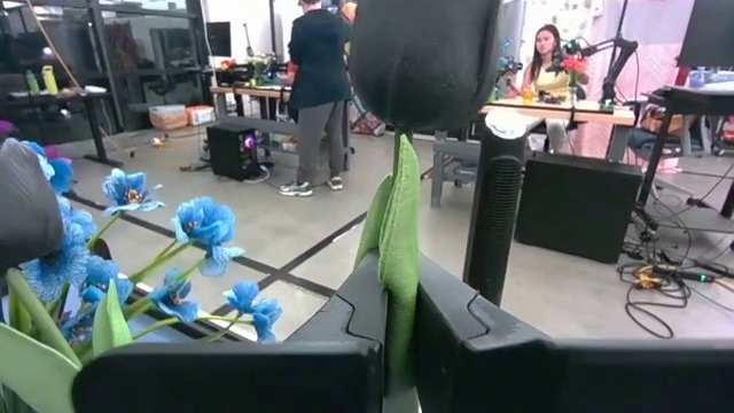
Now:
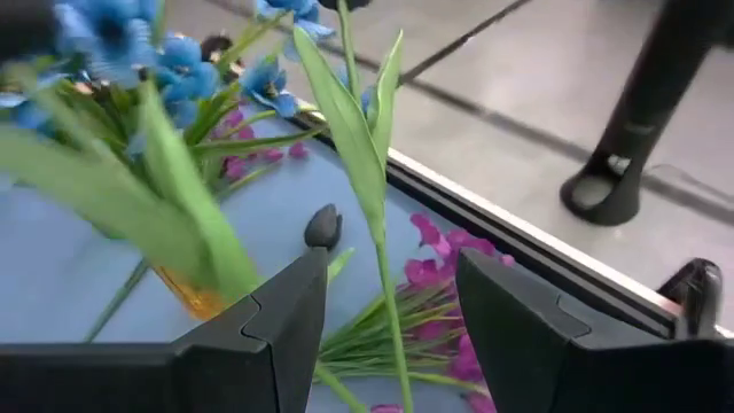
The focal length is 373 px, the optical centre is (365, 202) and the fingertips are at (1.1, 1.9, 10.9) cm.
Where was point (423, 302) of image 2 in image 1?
out of view
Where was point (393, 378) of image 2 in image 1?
out of view
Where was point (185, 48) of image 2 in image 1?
[103, 269]
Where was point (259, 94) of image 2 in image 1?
[164, 304]
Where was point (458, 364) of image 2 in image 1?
out of view
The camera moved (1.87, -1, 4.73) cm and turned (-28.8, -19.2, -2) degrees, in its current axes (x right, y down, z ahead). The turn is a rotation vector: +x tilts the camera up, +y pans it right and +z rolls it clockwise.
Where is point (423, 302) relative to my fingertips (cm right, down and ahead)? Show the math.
Same point in image 1: out of view, so can't triangulate
Depth by eye ≈ 27.8 cm
Right of the camera = (x − centre x) × depth ÷ focal length = (423 − 365) × 27.8 ÷ 373 = 4.3 cm
Down from the camera = (y − centre y) × depth ÷ focal length = (302 − 202) × 27.8 ÷ 373 = 7.5 cm
Offset = (right, down, depth) − fingertips = (4.3, 7.5, 27.8) − (1.1, 1.9, 10.9) = (3.2, 5.6, 16.9) cm
Would closing now pinch that exact spot? no
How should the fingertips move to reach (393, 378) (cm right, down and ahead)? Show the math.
Same point in image 1: out of view, so can't triangulate
Depth by eye ≈ 25.9 cm
Right of the camera = (x − centre x) × depth ÷ focal length = (393 − 365) × 25.9 ÷ 373 = 1.9 cm
Down from the camera = (y − centre y) × depth ÷ focal length = (378 − 202) × 25.9 ÷ 373 = 12.2 cm
Offset = (right, down, depth) − fingertips = (1.9, 12.2, 25.9) − (1.1, 1.9, 10.9) = (0.8, 10.3, 15.0) cm
Would closing now pinch that exact spot? no
